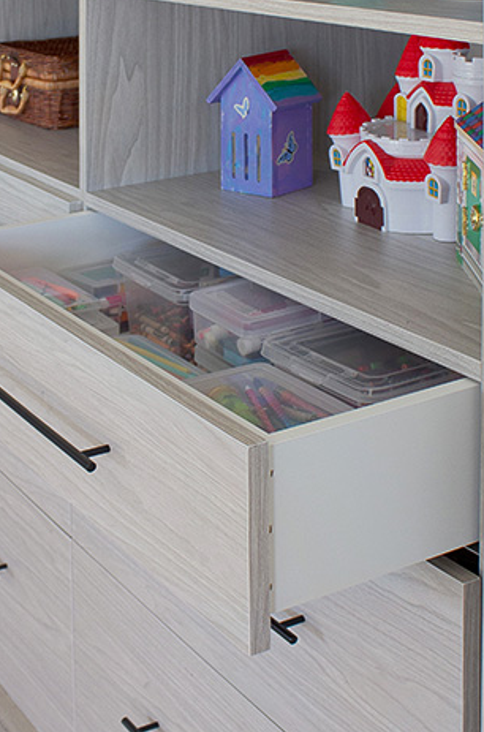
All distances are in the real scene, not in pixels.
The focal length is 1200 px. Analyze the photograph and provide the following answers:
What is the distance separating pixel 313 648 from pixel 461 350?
36 cm

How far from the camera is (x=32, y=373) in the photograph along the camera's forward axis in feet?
3.89

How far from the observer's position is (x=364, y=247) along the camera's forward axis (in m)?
1.32

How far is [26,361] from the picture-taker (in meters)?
1.19

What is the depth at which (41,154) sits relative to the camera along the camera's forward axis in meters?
1.85

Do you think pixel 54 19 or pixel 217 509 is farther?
pixel 54 19

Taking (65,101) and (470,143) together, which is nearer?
(470,143)

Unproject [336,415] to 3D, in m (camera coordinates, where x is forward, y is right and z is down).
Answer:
(0.95, 0.07, 0.04)

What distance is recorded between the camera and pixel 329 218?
4.71 ft

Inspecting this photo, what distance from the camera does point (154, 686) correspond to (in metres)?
1.50

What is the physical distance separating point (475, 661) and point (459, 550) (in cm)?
10

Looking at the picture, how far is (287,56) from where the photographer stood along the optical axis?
156 centimetres

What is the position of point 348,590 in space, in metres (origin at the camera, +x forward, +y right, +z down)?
(1.14, 0.10, 0.21)

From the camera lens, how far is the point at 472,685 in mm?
1043

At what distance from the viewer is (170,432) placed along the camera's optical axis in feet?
3.19

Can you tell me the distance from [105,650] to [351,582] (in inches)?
29.3

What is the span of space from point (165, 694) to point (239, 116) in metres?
0.74

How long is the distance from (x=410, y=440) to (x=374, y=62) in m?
0.88

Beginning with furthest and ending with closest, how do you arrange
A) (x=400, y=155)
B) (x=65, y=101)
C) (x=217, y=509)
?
(x=65, y=101)
(x=400, y=155)
(x=217, y=509)

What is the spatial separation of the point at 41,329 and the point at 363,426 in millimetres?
378

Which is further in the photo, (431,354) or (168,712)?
(168,712)

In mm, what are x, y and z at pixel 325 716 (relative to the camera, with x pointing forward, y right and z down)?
(1199, 83, 353)

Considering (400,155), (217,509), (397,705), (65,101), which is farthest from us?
(65,101)
